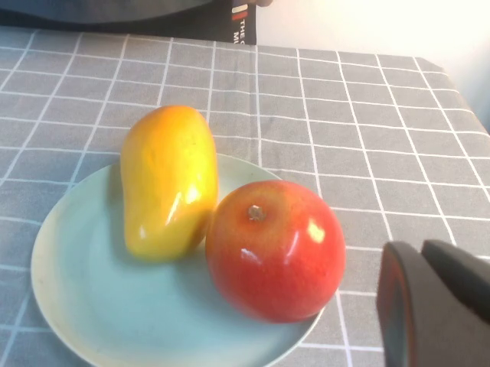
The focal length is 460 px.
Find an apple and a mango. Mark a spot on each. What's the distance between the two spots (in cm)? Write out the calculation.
Apple: pixel (275, 249), depth ≈ 23.9 cm
Mango: pixel (169, 183), depth ≈ 28.7 cm
Offset across the image ≈ 7.1 cm
Depth offset = 28.7 − 23.9 = 4.8 cm
Straight-line distance = √(offset across the image² + depth offset²) = √(7.1² + 4.8²) = 8.6 cm
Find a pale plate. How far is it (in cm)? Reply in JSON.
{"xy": [92, 306], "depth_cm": 27.5}
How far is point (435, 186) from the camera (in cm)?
40.4
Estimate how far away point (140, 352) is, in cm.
25.9
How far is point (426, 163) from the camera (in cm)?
42.6
